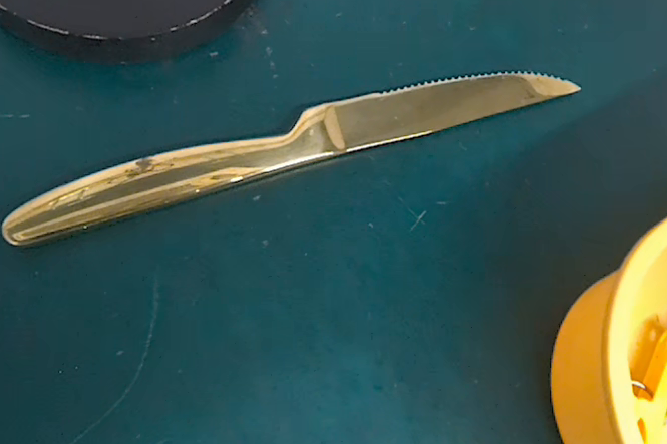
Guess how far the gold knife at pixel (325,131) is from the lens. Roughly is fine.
25 centimetres.
